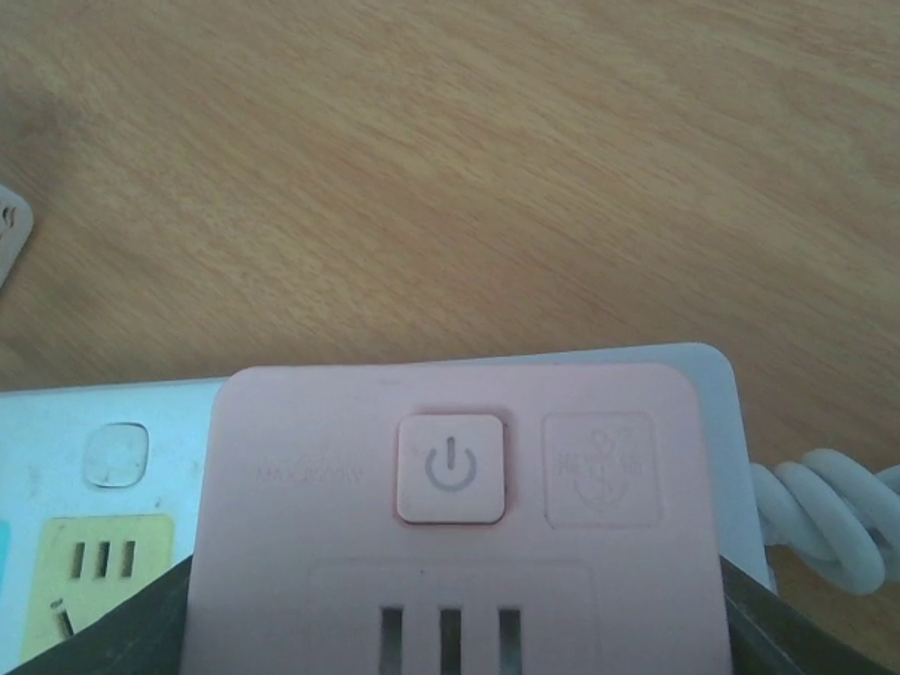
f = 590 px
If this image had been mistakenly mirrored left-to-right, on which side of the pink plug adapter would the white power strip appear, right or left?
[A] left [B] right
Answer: [B]
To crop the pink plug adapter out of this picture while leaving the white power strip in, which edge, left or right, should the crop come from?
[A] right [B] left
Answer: [A]
